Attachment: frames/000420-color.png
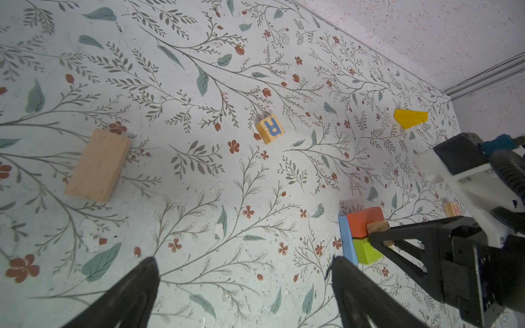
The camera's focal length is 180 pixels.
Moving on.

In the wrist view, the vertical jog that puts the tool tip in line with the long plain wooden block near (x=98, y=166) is 1.0 cm up.
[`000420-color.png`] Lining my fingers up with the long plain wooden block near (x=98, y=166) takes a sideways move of 13.2 cm to the left.
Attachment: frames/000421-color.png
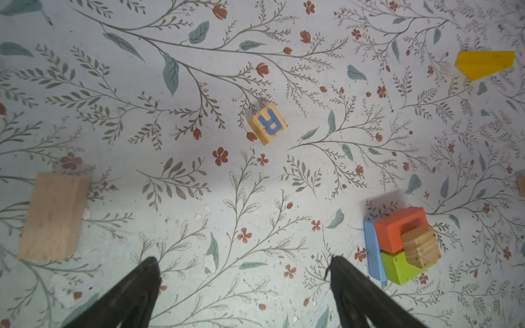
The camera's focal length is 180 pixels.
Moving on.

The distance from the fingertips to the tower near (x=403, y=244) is 20.2 cm.
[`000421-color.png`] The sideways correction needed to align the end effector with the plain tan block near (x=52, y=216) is 14.7 cm to the left.
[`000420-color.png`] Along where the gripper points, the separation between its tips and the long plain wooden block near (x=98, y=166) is 8.7 cm.
